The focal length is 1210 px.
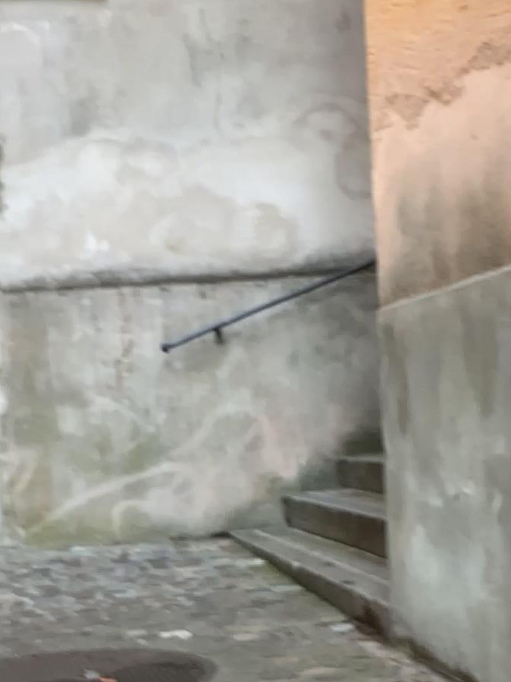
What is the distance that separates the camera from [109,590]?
4.38 metres

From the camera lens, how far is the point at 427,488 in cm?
317

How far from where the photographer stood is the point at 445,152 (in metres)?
3.02

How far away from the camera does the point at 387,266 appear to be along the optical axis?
3359 mm

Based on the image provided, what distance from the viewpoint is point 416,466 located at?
3.24 m

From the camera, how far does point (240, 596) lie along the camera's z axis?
413 centimetres
